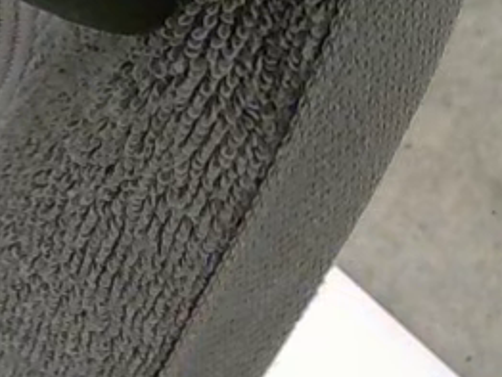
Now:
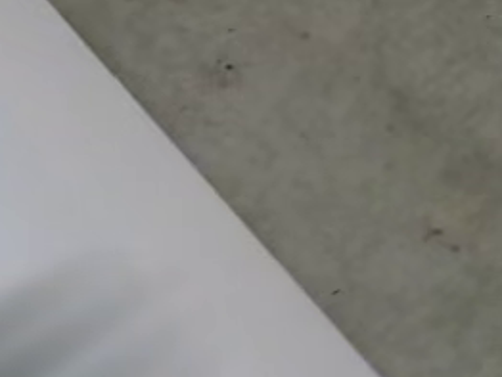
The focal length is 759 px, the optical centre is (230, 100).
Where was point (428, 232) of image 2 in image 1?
out of view
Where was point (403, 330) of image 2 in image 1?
out of view
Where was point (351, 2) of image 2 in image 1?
[444, 112]
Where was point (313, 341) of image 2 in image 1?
out of view
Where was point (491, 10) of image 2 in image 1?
out of view
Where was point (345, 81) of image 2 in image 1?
[449, 178]
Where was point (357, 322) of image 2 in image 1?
out of view
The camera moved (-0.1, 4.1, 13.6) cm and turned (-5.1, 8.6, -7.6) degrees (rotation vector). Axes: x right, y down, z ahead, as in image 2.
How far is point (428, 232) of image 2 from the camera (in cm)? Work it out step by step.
Same point in image 1: out of view, so can't triangulate
Depth by eye ≈ 56.4 cm
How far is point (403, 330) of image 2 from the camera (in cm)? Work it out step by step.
Same point in image 1: out of view, so can't triangulate
Depth by eye ≈ 57.5 cm
